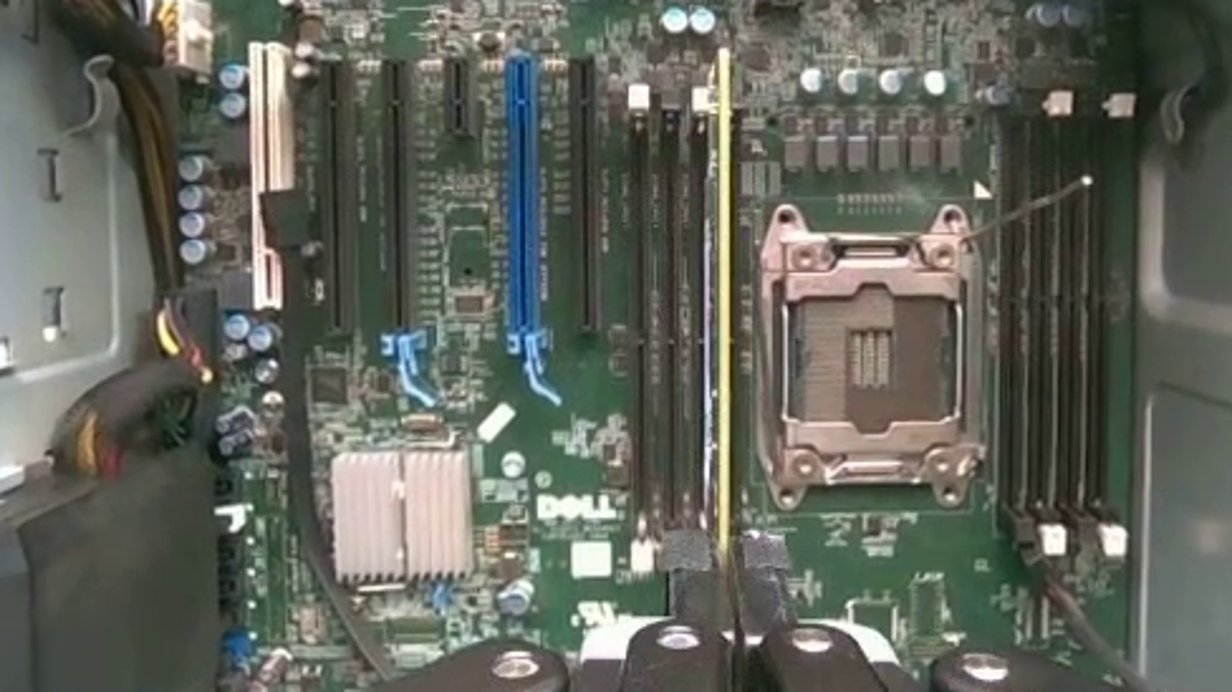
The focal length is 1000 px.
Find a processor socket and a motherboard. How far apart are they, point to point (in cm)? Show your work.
Processor socket: pixel (872, 314), depth ≈ 33.4 cm
Motherboard: pixel (854, 137), depth ≈ 32.9 cm
Gap across the image ≈ 5.9 cm
Depth gap = 33.4 − 32.9 = 0.5 cm
Distance = √(gap across the image² + depth gap²) = √(5.9² + 0.5²) = 5.9 cm
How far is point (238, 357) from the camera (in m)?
0.326
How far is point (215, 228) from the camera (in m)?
0.331
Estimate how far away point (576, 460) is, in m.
0.337
